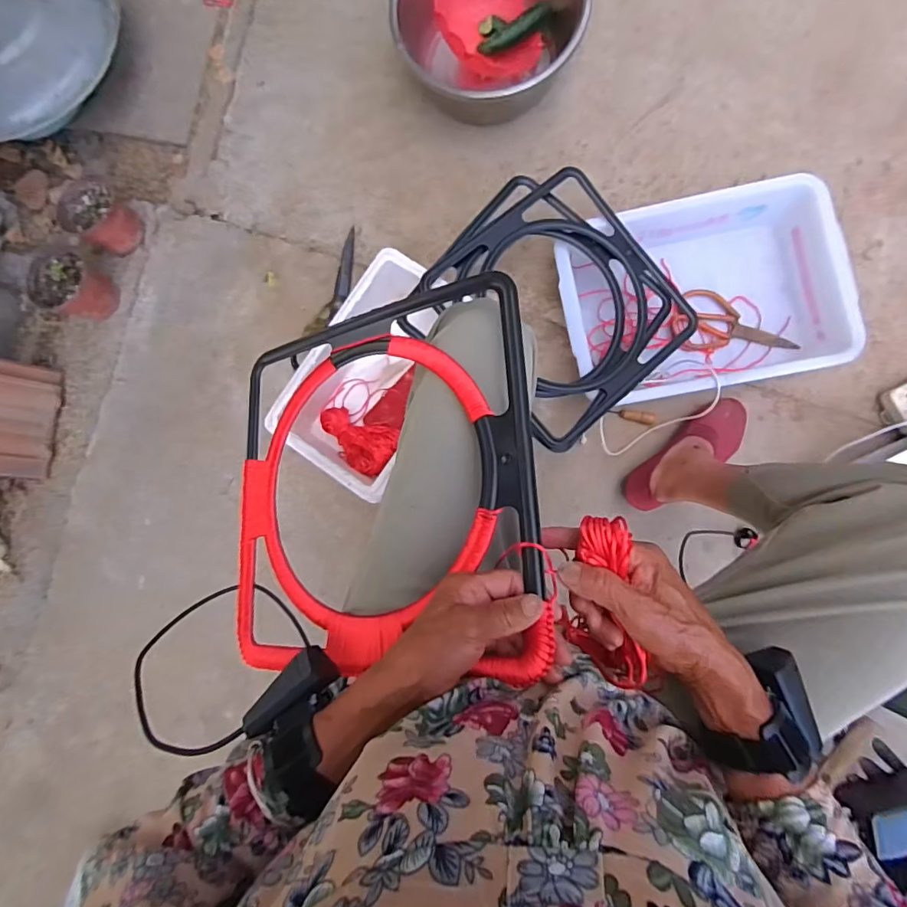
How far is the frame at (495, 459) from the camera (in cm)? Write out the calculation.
Edge pixels: (482, 273), (484, 677)
Actual span ~ 37.1 cm
Span in pixels = sqrt((484 - 482)**2 + (677 - 273)**2) = 404 px
Focal length ~ 500 px
Distance = focal length * actual span / span in pixels = 500 * 37.1 / 404 = 45.9 cm
